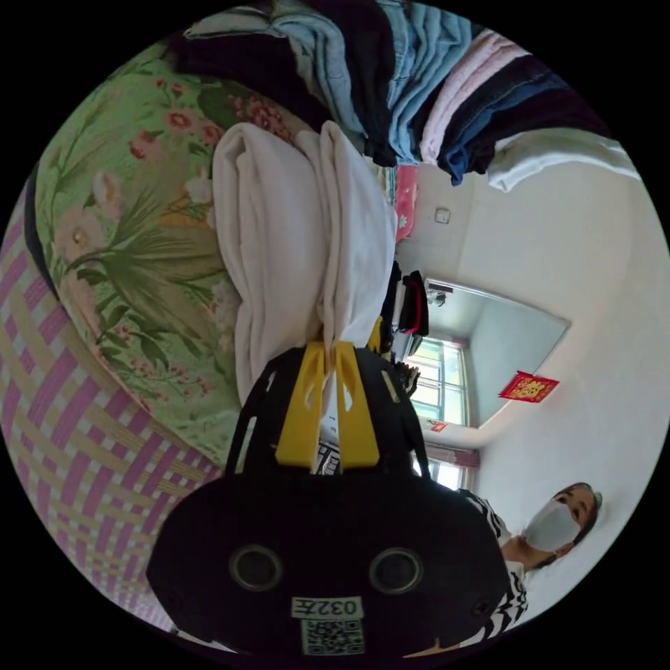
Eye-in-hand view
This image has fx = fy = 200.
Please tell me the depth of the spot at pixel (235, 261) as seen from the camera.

143 mm

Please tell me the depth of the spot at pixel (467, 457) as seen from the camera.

3037 mm

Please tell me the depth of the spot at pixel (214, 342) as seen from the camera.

164 mm

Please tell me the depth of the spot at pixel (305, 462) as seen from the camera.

61 mm

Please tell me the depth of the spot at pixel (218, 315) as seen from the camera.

161 mm

